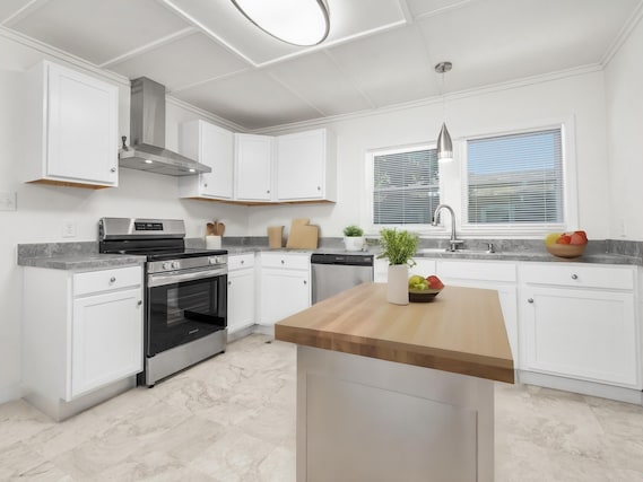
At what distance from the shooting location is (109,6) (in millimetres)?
2000

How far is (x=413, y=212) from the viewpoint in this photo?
3.63 m

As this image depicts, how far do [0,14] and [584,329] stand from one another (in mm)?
4517

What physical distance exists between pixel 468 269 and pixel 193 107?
10.9ft

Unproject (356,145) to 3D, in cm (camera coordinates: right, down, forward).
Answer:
(42, -116, 388)

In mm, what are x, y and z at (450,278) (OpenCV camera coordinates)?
(1098, 318, 2766)

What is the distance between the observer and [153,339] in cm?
245

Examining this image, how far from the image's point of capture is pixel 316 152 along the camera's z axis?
12.4 feet

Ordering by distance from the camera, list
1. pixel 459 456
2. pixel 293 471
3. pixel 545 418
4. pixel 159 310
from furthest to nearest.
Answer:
1. pixel 159 310
2. pixel 545 418
3. pixel 293 471
4. pixel 459 456

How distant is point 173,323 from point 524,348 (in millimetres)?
2817

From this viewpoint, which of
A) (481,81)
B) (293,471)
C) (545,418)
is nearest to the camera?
(293,471)

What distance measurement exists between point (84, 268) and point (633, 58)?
3937 mm

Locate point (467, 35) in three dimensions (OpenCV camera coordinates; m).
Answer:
(1.06, -1.49, 2.35)

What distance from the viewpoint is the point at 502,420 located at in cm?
204

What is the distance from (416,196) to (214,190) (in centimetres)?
225

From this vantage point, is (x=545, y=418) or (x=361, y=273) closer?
(x=545, y=418)

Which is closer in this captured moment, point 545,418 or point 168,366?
point 545,418

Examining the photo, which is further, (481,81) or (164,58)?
(481,81)

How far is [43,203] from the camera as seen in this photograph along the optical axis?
2.40m

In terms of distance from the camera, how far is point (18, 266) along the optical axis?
2270 millimetres

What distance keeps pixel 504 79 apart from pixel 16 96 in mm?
4017

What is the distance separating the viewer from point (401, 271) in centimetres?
135

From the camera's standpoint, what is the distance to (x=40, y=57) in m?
2.39
